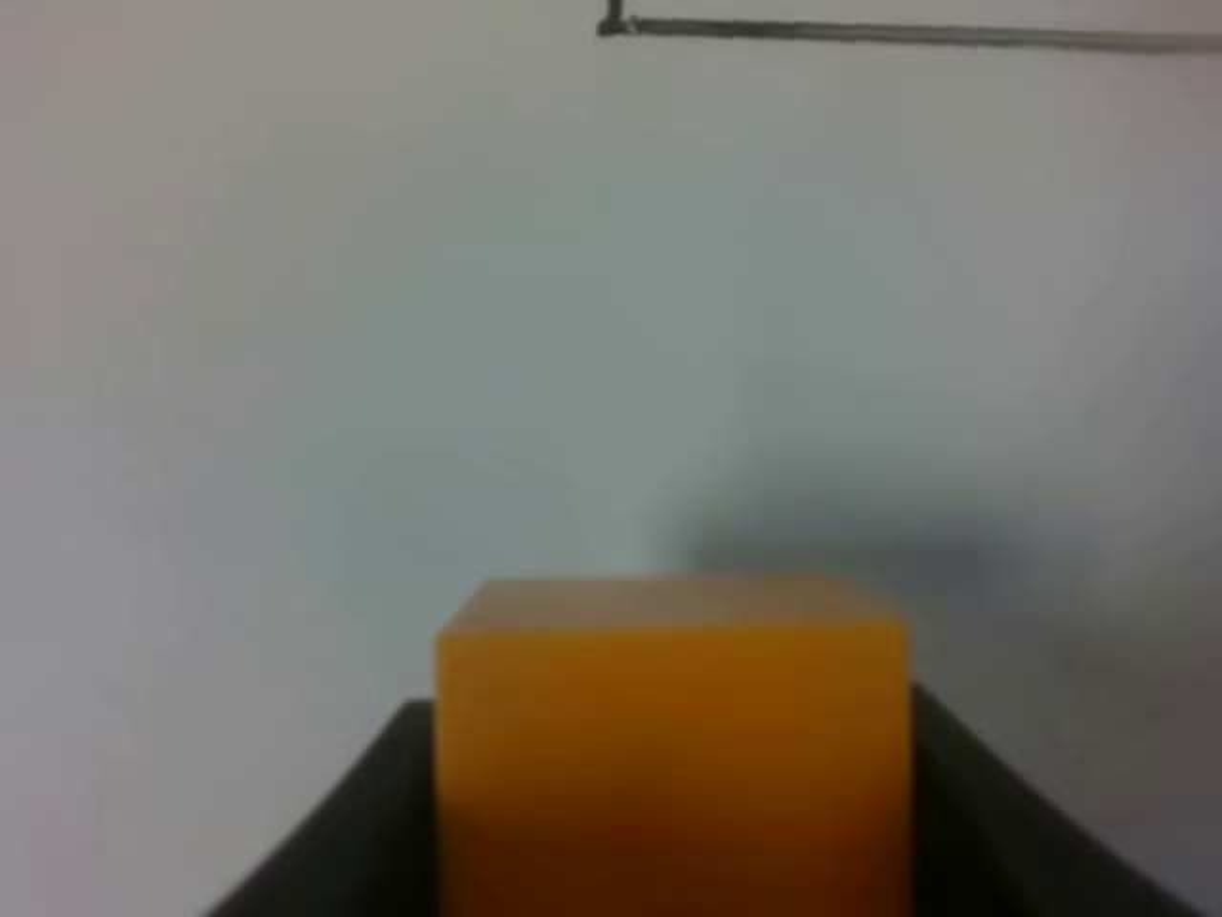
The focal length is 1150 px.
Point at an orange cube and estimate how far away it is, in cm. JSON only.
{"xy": [663, 746], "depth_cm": 10.0}
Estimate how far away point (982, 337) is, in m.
0.158
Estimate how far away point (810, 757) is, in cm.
10.1
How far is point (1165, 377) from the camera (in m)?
0.150
